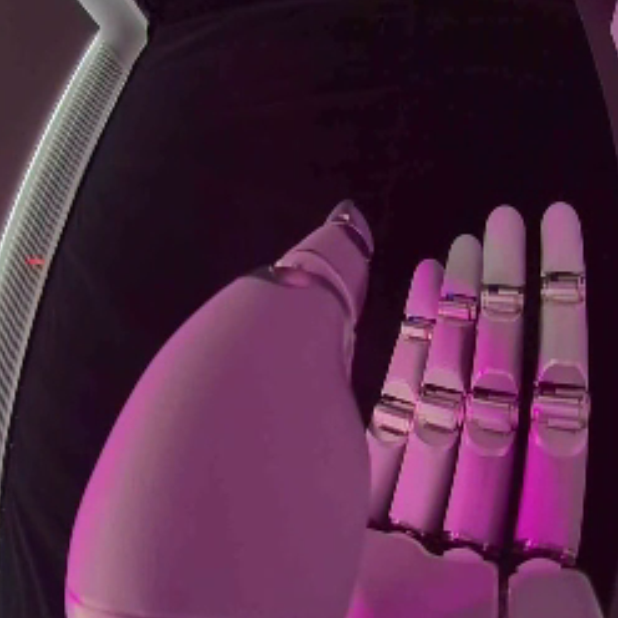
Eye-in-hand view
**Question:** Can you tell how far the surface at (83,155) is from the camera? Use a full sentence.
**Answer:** The depth of the surface at (83,155) is 117.9 centimeters.

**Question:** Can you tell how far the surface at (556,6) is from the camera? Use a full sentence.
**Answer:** The depth of the surface at (556,6) is 64.9 centimeters.

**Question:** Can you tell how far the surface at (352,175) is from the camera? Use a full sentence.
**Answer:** The depth of the surface at (352,175) is 71.8 centimeters.

